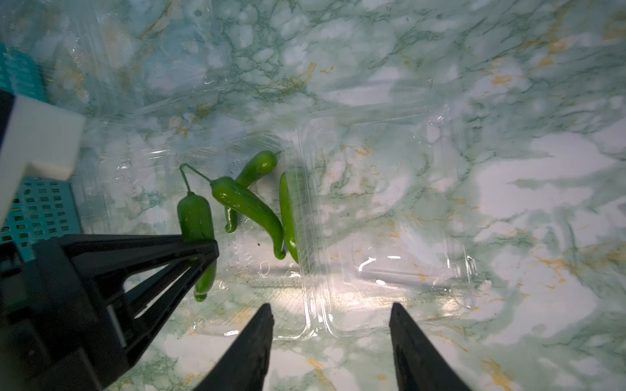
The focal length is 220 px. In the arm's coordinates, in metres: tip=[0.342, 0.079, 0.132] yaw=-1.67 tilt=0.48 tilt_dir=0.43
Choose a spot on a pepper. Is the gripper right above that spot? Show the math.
Pepper: at (285, 205)
Going straight down, the gripper lands at: (356, 242)
Error right in the picture ≈ -0.065 m
Error up in the picture ≈ 0.032 m
Picture right, in the arm's axes = (cos(yaw), sin(yaw)) = (cos(-1.67), sin(-1.67)) = (-0.099, -0.995)
Picture up, in the arm's axes = (-sin(yaw), cos(yaw)) = (0.995, -0.099)
Move = error right × picture right + error up × picture up = -0.065 × (-0.099, -0.995) + 0.032 × (0.995, -0.099) = (0.038, 0.062) m
New position = tip + move = (0.342, 0.079) + (0.038, 0.062) = (0.380, 0.141) m
Length of the move = √(0.038² + 0.062²) = 0.073 m
Lined up (within 0.02 m)? 0.073 ≥ 0.02, so no
